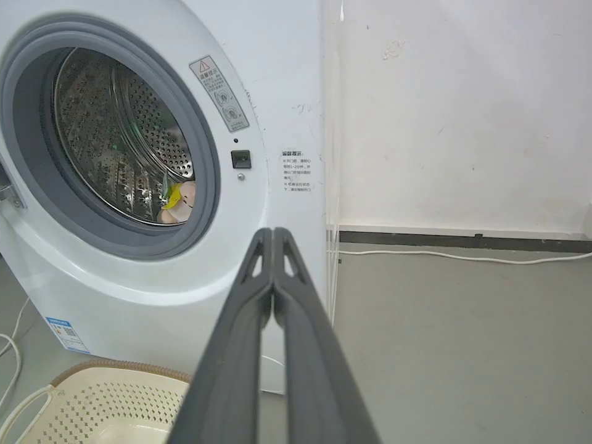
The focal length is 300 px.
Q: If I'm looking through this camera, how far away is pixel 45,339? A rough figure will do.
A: Roughly 72 cm from the viewpoint.
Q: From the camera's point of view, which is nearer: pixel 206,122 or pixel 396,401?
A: The closer one is pixel 206,122.
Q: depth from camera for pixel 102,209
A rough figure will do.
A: It's 52 cm away.
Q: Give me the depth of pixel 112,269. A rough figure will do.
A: Looks like 50 cm.
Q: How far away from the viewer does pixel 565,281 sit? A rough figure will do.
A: About 80 cm.
